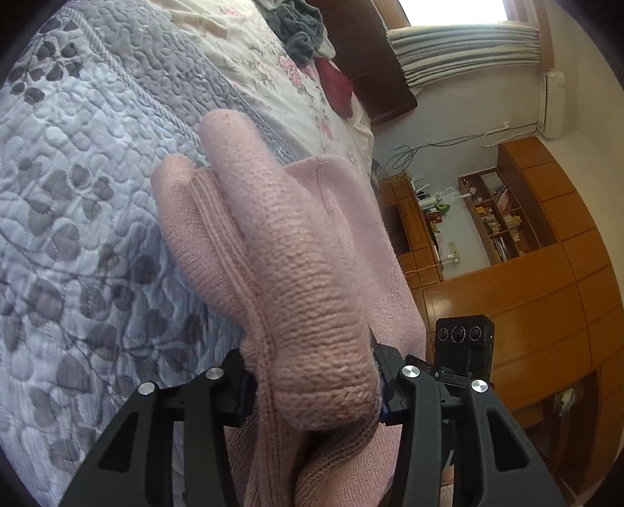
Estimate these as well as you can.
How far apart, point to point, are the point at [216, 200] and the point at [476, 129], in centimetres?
About 258.6 centimetres.
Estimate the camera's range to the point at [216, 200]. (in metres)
About 0.093 metres.
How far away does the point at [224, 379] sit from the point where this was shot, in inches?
About 3.0 inches.
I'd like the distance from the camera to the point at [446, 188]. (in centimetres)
About 232.8 centimetres.
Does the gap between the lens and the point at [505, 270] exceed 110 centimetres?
Yes.
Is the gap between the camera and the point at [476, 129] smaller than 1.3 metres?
No.
